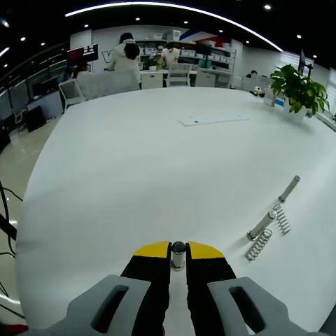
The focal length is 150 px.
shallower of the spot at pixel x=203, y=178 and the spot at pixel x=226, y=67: The spot at pixel x=203, y=178
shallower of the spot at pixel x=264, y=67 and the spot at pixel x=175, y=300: The spot at pixel x=175, y=300
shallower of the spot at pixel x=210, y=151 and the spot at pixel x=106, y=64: The spot at pixel x=210, y=151
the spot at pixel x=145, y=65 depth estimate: 290 centimetres
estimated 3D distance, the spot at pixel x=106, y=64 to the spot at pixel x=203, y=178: 595 centimetres
